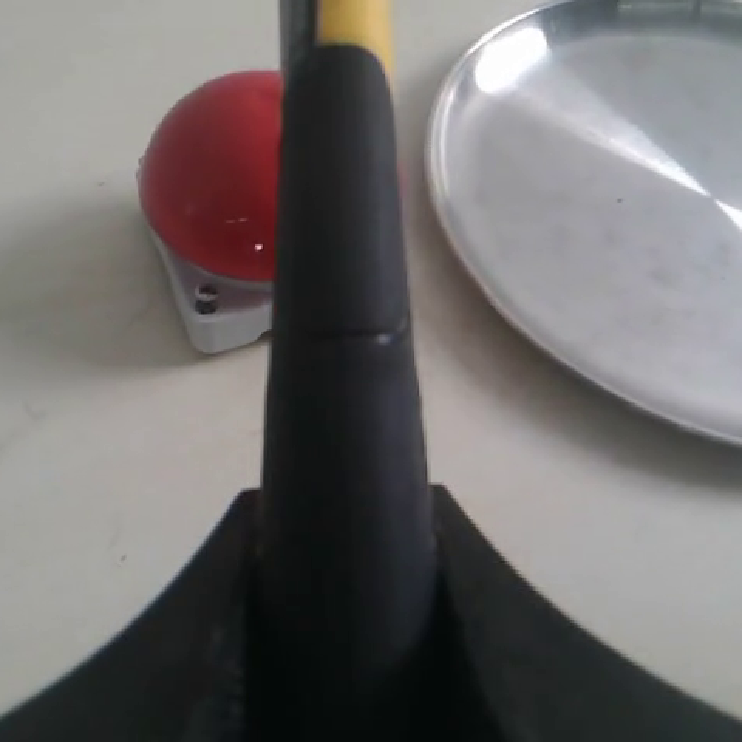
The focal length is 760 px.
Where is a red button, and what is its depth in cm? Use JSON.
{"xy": [214, 192], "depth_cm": 25.6}
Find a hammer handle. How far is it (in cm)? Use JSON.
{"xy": [339, 356], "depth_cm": 9.0}
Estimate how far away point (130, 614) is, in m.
0.241
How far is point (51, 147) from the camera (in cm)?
35.0
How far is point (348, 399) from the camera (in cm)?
8.7
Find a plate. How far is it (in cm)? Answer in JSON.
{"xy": [645, 232], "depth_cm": 33.2}
